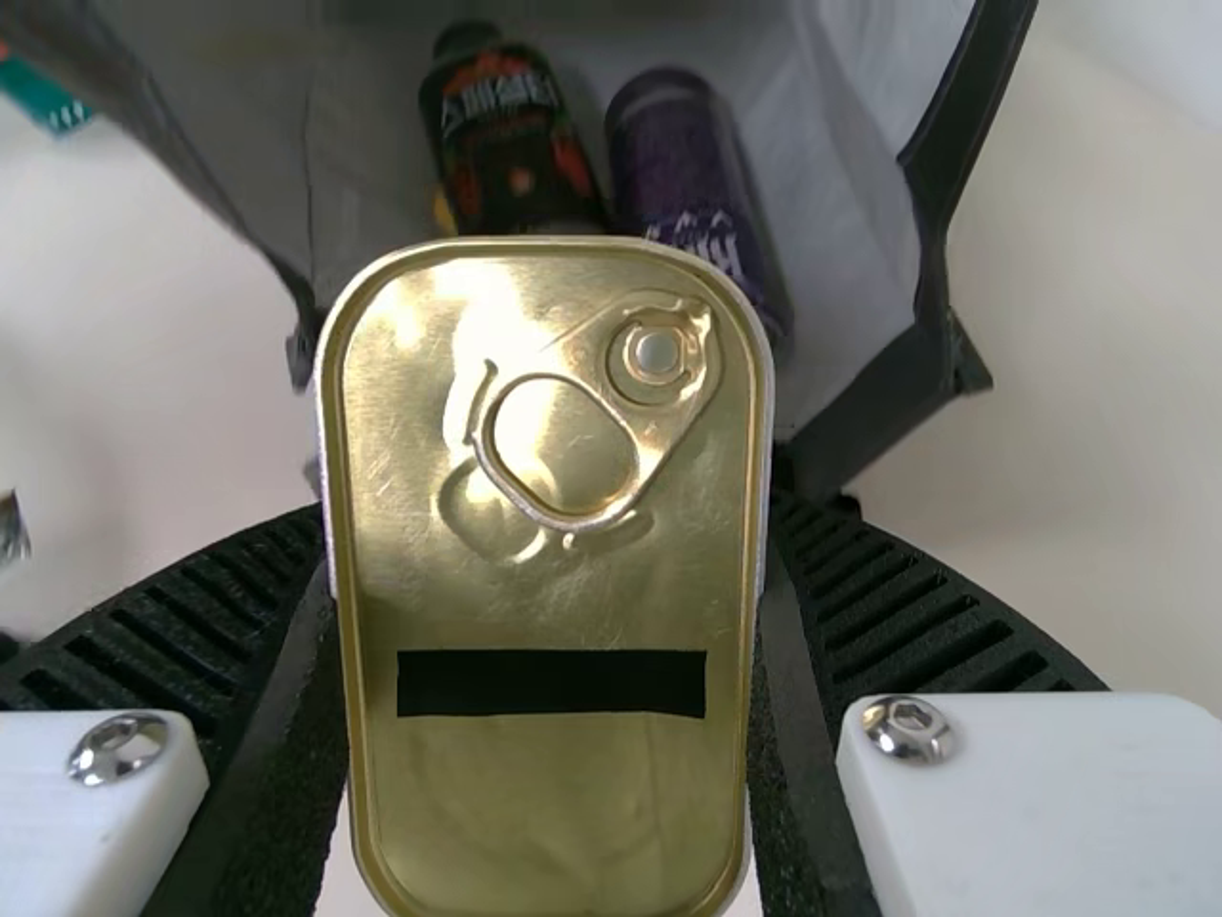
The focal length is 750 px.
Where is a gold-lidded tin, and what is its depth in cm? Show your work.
Location: (556, 801)
Edges: (337, 576), (760, 576)
Size in the image = 760 - 337 = 423 px
True size ≈ 5.3 cm
Depth = focal length × true size / size in the image = 750 × 5.3 / 423 = 9.4 cm
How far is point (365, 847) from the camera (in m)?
0.098
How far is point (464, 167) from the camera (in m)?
0.318
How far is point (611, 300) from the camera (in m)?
0.090
